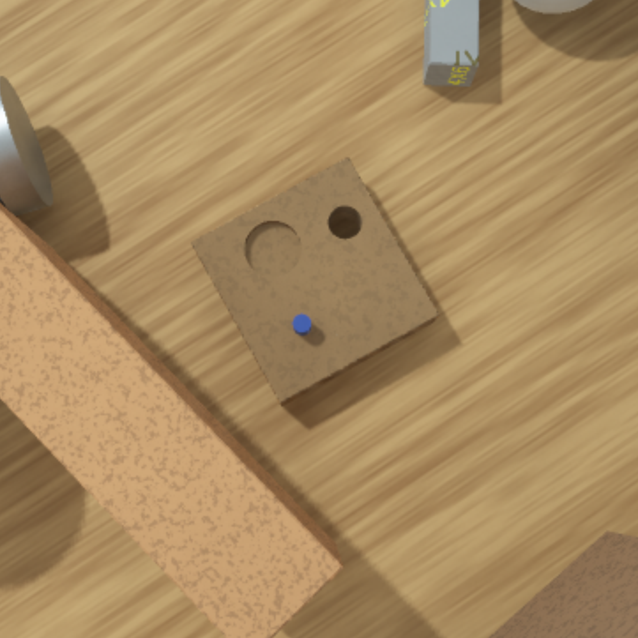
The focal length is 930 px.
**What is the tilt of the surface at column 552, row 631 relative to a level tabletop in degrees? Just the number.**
90

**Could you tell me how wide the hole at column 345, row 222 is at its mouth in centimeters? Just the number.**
1.5

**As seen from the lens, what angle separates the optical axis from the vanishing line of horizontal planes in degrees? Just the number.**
80

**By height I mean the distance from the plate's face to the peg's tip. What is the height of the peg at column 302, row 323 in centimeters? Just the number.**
1.0

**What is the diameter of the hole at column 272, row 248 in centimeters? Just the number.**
2.6

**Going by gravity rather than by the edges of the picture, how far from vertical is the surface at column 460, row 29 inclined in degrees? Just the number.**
90

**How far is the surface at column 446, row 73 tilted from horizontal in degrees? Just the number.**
89

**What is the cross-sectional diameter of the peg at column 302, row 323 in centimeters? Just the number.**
0.8

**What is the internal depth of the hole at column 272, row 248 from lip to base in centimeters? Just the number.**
0.4

